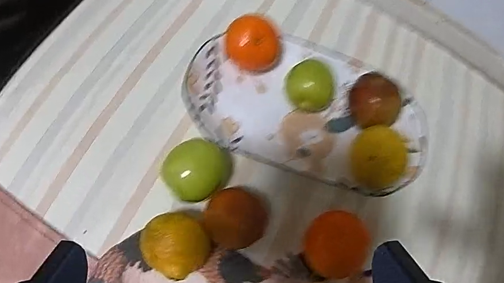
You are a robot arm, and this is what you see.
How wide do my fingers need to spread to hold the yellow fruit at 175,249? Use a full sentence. The width of the yellow fruit at 175,249 is 55 mm.
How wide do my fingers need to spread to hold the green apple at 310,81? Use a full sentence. The width of the green apple at 310,81 is 50 mm.
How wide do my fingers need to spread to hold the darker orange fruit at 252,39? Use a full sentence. The width of the darker orange fruit at 252,39 is 59 mm.
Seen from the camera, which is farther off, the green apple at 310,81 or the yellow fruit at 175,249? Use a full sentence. Between the yellow fruit at 175,249 and the green apple at 310,81, the one that lies farther from the camera is the green apple.
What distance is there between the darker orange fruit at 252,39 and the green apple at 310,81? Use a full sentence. The real-world distance between the darker orange fruit at 252,39 and the green apple at 310,81 is approximately 72 mm.
